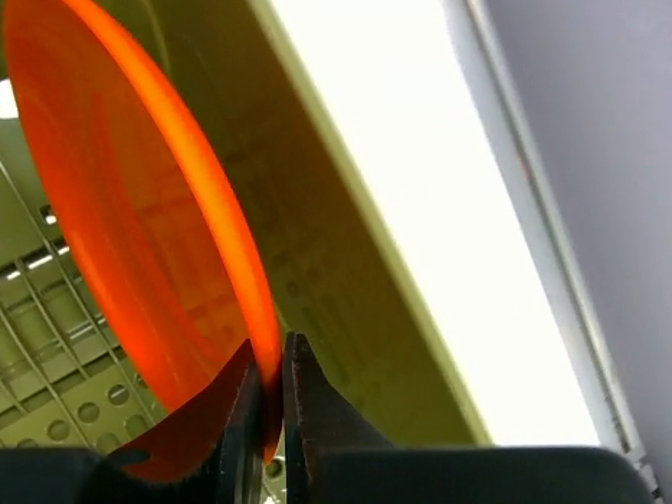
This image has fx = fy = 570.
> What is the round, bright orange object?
A plate
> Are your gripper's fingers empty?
No, they are holding the rim of a plate.
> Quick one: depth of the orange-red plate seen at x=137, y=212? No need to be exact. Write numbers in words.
One hundred ninety millimetres
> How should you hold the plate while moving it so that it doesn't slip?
Grip its rim firmly
